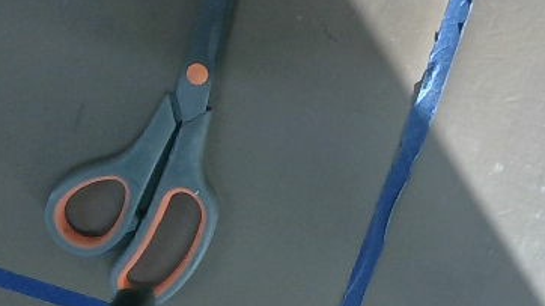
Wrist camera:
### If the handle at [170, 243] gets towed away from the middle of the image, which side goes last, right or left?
Right.

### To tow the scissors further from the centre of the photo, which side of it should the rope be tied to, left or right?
Left.

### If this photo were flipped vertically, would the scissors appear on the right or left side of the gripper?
Left.

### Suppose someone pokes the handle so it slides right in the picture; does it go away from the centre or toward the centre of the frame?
Toward the centre.

